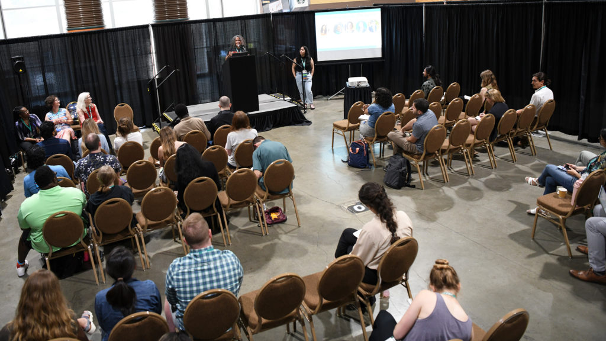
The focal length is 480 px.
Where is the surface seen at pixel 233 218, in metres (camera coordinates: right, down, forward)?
(-0.90, 0.62, 6.14)

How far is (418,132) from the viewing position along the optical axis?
6.67 meters

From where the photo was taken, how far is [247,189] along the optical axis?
214 inches

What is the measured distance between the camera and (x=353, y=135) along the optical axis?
27.5 ft

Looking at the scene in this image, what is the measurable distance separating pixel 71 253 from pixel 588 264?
17.0 feet

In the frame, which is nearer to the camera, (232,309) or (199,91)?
(232,309)

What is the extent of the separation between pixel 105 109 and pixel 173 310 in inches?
332

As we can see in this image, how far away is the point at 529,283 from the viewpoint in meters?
4.45

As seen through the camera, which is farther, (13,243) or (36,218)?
(13,243)

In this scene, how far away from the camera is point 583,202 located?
474 cm

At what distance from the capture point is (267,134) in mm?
9828

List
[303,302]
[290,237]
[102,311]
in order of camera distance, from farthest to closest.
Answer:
[290,237], [303,302], [102,311]

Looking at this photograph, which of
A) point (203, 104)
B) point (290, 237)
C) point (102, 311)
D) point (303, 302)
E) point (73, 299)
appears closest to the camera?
point (102, 311)

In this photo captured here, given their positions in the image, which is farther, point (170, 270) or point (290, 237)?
point (290, 237)

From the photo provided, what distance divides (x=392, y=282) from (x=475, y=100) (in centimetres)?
558

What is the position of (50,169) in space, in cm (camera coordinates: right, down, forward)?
(-248, -1, 466)

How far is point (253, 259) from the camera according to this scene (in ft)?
16.8

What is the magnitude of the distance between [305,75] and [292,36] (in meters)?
1.41

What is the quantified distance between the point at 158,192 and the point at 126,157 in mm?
2245

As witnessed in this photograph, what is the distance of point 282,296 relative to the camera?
3273 millimetres

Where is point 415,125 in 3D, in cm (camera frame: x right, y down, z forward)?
(157, -63, 666)

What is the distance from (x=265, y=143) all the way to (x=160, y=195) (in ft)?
4.70

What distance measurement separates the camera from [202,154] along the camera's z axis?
20.8 ft
